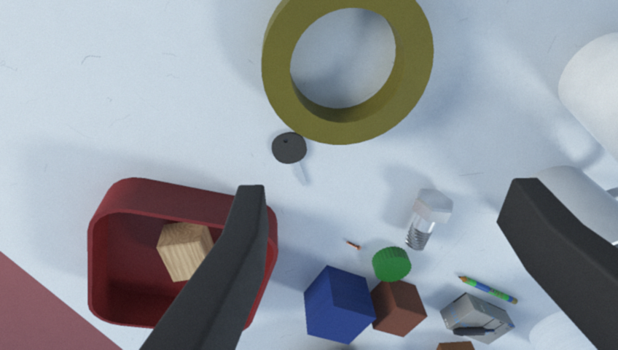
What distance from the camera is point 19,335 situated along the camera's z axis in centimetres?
161.4

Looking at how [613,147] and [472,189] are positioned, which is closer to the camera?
[613,147]

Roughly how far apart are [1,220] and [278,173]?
23.8 cm

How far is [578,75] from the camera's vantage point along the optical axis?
0.27 m

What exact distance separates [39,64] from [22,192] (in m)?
0.12

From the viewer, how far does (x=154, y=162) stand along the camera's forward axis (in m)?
0.30

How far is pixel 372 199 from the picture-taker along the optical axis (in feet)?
1.11

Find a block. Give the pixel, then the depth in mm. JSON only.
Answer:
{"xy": [184, 248], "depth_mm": 310}

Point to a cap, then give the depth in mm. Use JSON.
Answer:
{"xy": [391, 264], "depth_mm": 372}

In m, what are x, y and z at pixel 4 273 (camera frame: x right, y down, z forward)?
(-1.140, 0.366, 1.393)

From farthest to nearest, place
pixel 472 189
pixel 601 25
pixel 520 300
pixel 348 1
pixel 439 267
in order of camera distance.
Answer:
pixel 520 300 → pixel 439 267 → pixel 472 189 → pixel 601 25 → pixel 348 1

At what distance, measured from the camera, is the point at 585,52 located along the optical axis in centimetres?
26.8

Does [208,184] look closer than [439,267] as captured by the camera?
Yes

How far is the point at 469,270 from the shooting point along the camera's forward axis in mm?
412

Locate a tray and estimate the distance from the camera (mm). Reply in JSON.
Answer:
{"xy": [133, 254], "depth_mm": 349}

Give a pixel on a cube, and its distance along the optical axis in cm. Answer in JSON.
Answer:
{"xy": [338, 305], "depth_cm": 34.9}

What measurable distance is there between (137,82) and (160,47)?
0.03 m

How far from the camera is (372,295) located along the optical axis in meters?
0.41

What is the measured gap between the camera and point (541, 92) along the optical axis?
0.957 ft

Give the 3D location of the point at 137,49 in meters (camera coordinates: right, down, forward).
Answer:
(-0.114, -0.083, 0.247)

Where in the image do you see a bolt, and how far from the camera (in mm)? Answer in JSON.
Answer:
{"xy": [427, 216], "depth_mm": 317}

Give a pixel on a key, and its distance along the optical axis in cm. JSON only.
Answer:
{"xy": [291, 152], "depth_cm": 30.0}

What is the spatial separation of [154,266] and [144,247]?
26 mm
